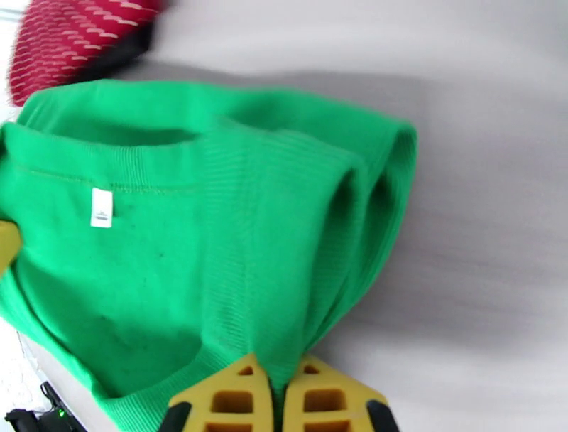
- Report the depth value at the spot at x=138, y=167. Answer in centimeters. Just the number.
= 12.6
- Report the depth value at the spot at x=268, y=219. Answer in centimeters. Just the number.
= 8.4
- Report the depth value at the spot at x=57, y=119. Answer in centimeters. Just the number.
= 13.6
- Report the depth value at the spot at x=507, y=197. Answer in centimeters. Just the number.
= 8.1
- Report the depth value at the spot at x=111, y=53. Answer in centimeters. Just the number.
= 15.0
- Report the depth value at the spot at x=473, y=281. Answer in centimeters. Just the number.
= 8.8
